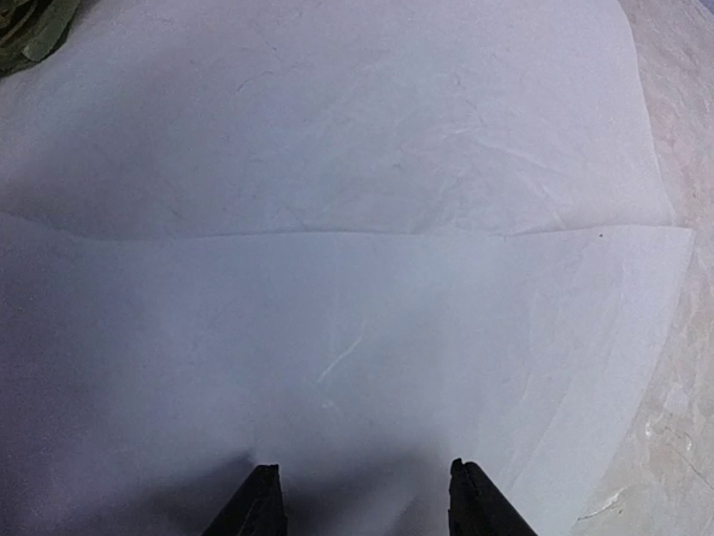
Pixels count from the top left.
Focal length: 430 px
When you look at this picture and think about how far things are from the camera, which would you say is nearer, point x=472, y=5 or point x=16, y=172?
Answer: point x=16, y=172
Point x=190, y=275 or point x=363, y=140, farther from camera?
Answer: point x=363, y=140
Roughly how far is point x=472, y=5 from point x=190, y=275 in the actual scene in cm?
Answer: 16.5
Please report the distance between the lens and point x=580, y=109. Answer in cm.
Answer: 15.6
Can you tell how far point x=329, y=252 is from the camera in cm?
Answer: 11.5
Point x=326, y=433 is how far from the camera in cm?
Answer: 10.0
